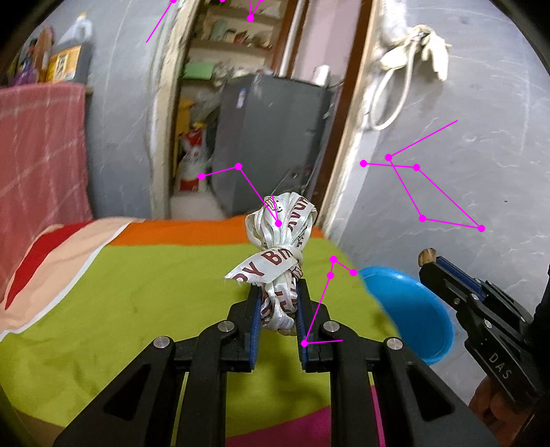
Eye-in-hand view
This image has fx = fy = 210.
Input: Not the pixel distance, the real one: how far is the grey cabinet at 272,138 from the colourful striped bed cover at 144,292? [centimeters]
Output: 100.8 cm
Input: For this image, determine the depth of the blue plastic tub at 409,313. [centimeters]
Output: 42.7 cm
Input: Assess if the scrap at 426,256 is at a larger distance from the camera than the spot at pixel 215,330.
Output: yes
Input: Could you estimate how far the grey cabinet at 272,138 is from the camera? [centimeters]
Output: 101.6 cm
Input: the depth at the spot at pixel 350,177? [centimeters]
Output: 87.2 cm
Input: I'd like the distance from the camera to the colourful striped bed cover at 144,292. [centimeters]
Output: 17.5 cm
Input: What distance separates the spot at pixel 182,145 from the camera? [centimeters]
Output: 131.8 cm
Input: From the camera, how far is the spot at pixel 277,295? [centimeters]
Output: 10.2 cm
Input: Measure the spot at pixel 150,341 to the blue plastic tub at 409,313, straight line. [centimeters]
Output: 54.2 cm
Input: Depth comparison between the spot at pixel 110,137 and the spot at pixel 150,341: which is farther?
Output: the spot at pixel 110,137
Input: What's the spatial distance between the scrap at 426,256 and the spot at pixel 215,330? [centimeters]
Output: 15.1 cm
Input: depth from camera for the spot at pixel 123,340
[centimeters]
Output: 12.8 cm
